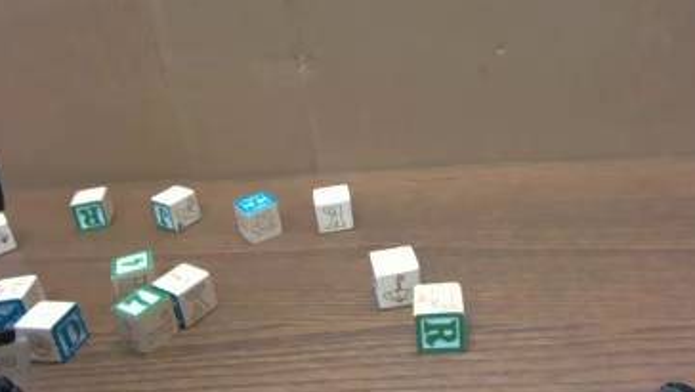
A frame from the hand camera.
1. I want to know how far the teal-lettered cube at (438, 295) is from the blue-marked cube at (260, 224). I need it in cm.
approx. 20.4 centimetres
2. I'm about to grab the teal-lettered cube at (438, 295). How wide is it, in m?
approx. 0.030 metres
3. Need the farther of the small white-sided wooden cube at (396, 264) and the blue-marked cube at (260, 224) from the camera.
the blue-marked cube
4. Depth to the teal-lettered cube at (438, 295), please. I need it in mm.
approx. 386 millimetres
